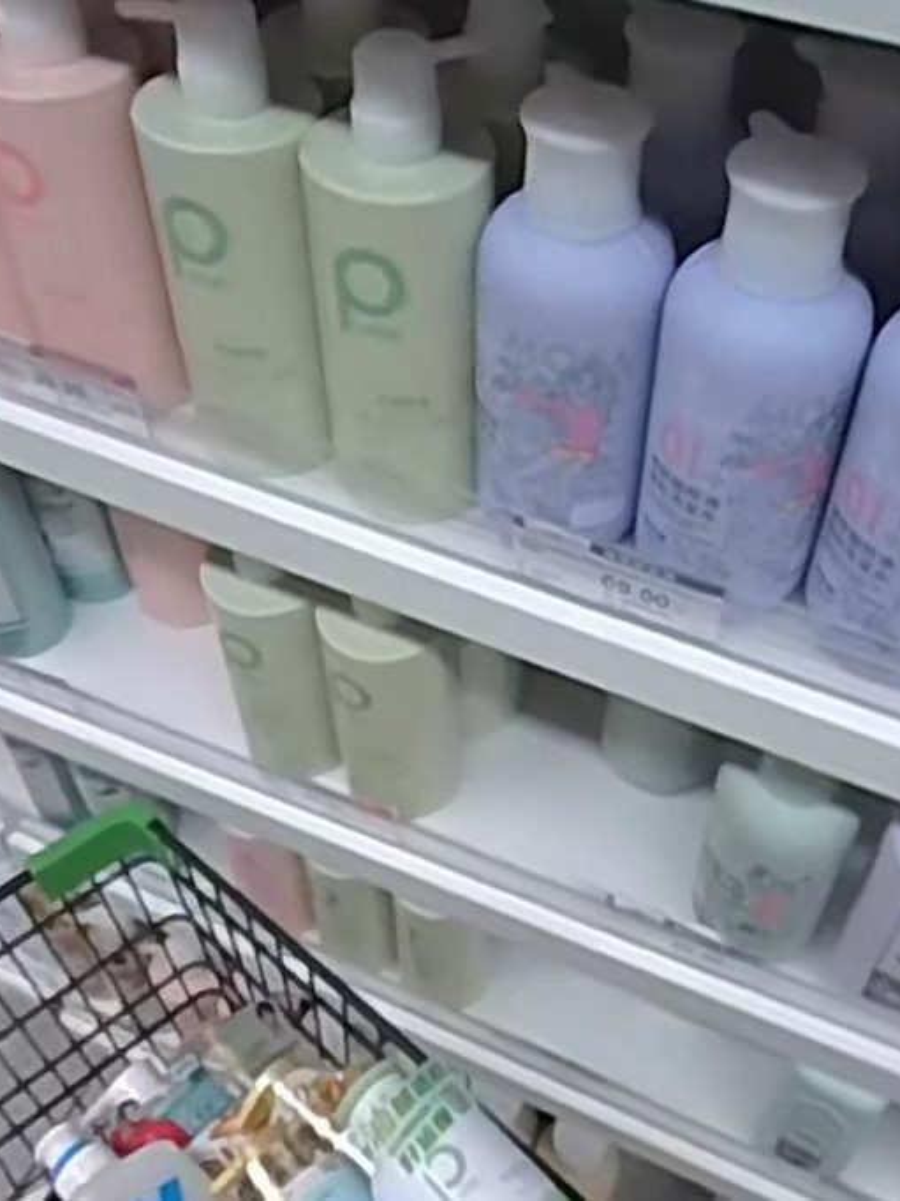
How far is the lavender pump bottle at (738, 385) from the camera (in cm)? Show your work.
Edges: (818, 139), (695, 575)
Real size ~ 18.0 cm
Apparent size = sqrt((818 - 695)**2 + (575 - 139)**2) = 453 px
Focal length ~ 1270 px
Distance = focal length * real size / apparent size = 1270 * 18.0 / 453 = 50.5 cm
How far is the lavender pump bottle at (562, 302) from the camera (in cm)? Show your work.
Edges: (604, 81), (529, 517)
Real size ~ 18.3 cm
Apparent size = sqrt((604 - 529)**2 + (517 - 81)**2) = 442 px
Distance = focal length * real size / apparent size = 1270 * 18.3 / 442 = 52.6 cm
